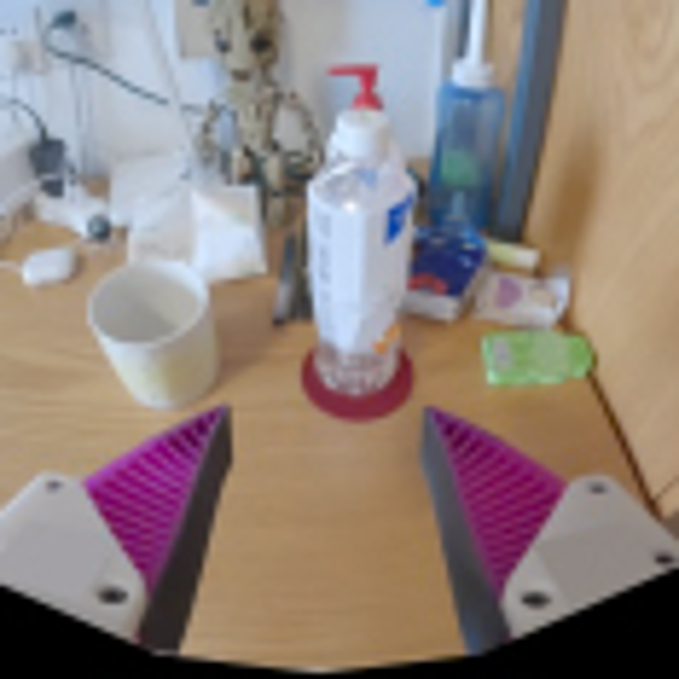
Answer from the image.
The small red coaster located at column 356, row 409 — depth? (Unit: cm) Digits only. 37.3
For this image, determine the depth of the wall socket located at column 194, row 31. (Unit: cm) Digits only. 44.1
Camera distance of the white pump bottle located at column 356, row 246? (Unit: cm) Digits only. 27.9
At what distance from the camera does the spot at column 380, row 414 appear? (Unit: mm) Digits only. 370
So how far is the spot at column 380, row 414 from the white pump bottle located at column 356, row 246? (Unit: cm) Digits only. 14.2
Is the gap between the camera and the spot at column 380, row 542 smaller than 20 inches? Yes.
